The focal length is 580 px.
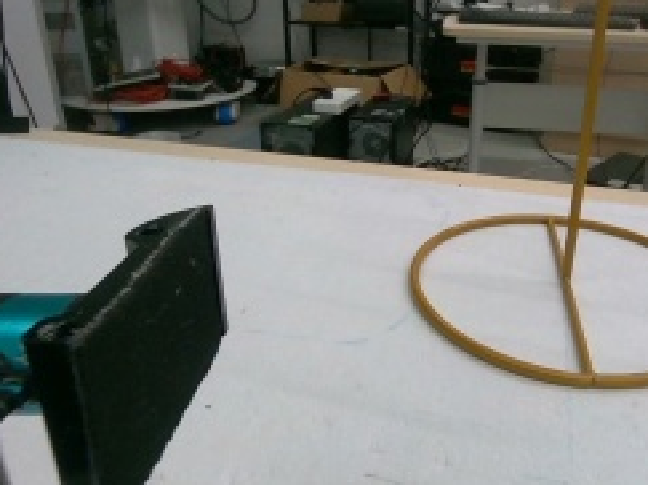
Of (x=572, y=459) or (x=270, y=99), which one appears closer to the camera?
(x=572, y=459)

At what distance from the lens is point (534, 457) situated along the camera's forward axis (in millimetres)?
191

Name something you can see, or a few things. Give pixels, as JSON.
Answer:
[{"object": "yellow wire stand", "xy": [572, 233]}]

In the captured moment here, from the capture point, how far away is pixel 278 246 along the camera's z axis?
33.9 cm

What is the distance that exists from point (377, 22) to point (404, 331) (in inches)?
114.36

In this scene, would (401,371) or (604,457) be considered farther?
(401,371)

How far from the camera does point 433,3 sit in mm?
3027

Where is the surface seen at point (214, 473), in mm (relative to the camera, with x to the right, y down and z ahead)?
(-34, 74, 197)

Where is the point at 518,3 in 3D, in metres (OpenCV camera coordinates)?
(0.986, -1.215, 2.784)

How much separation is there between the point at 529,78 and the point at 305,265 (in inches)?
99.41

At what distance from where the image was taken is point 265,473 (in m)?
0.195

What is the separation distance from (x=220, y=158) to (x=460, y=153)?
6.970 ft

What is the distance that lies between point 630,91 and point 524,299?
170.5 cm

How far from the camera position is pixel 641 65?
2088mm

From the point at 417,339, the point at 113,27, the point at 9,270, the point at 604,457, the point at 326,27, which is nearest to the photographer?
the point at 604,457

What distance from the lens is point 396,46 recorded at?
121.66 inches

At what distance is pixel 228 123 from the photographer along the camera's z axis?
9.813ft

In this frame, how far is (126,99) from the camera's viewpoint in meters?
2.831
